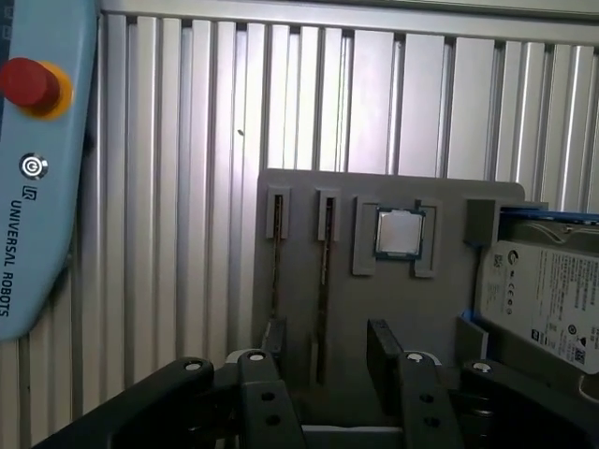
Looking at this photo, what's the depth of point (376, 244)? I need it in mm. Format: JSON
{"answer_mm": 271}
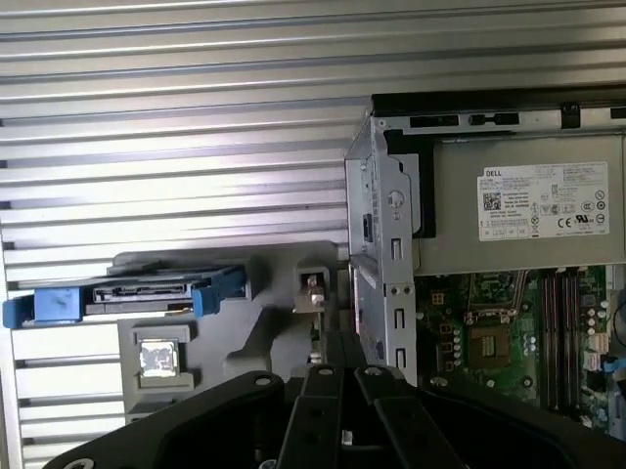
Looking at this photo, what's the depth of point (161, 76)? I need it in mm. Format: JSON
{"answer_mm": 370}
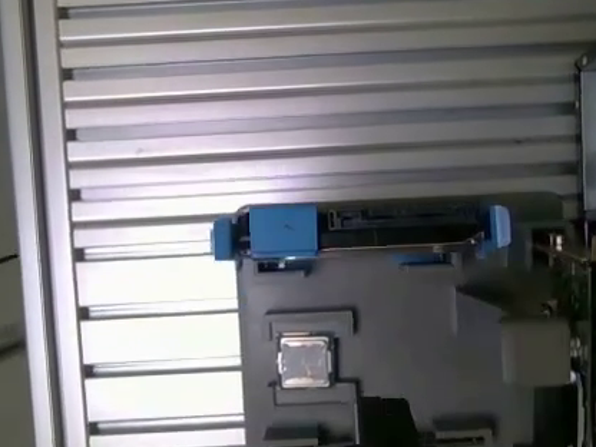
Looking at this photo, what's the depth of point (192, 390)? I need it in mm. Format: JSON
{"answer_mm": 381}
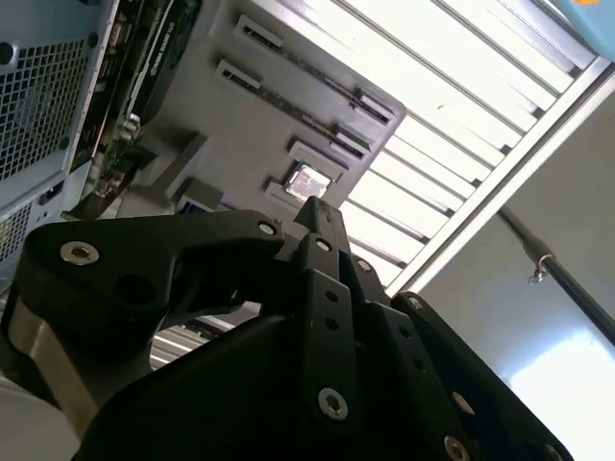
Looking at this photo, what's the depth of point (147, 130)? I need it in mm. Format: JSON
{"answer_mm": 346}
